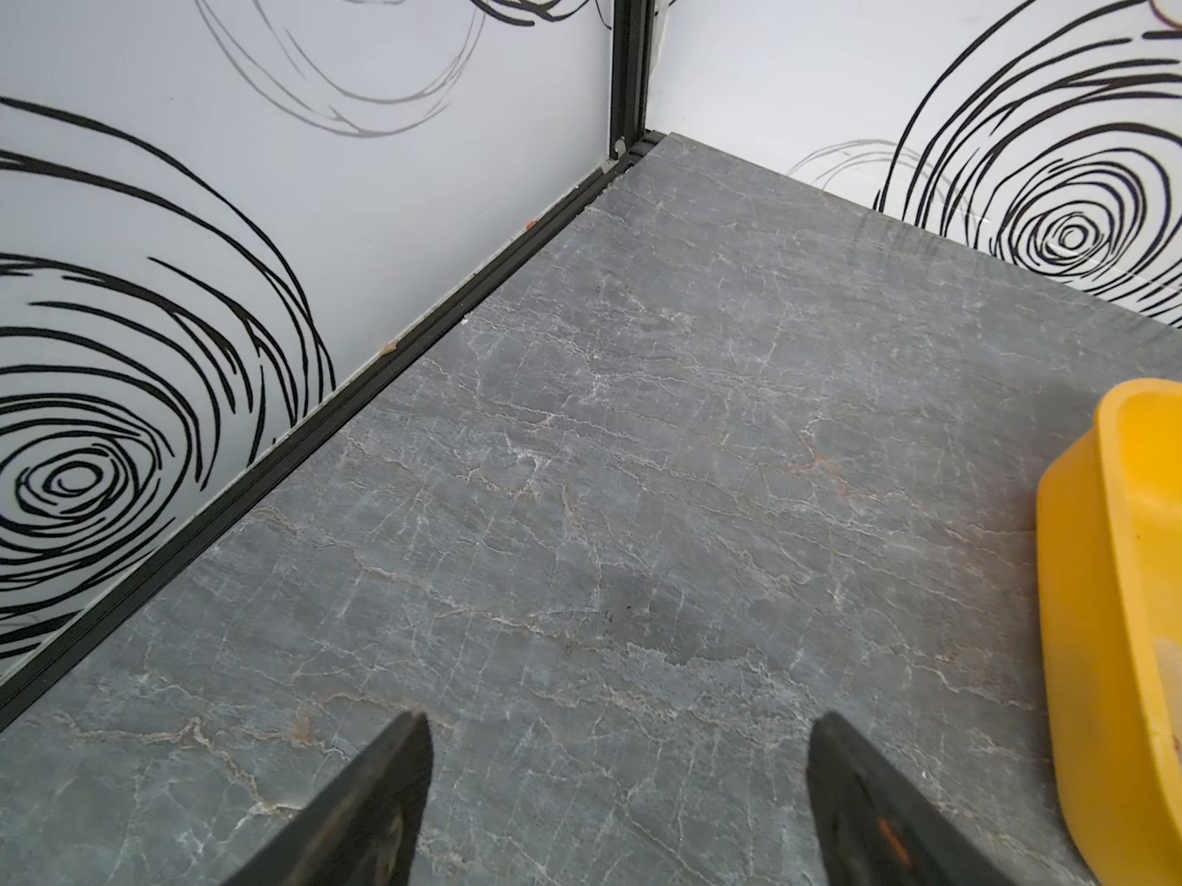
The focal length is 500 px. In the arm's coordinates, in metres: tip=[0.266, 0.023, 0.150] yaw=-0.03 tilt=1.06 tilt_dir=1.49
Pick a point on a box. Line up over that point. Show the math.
Box: at (1083, 582)
Spot straight below the gripper: (591, 769)
Offset right in the image ~ 0.219 m
Offset up in the image ~ 0.067 m
Image right, in the arm's axes = (cos(yaw), sin(yaw)) = (cos(-0.03), sin(-0.03)) = (1.000, -0.030)
Image up, in the arm's axes = (-sin(yaw), cos(yaw)) = (0.030, 1.000)
Move = offset right * image right + offset up * image up = 0.219 * (1.000, -0.030) + 0.067 * (0.030, 1.000) = (0.221, 0.060) m
Target = tip + move = (0.266, 0.023) + (0.221, 0.060) = (0.487, 0.083) m
Distance to move = sqrt(0.221**2 + 0.060**2) = 0.229 m
Lined up already (within 0.02 m)? 0.229 >= 0.02, so no
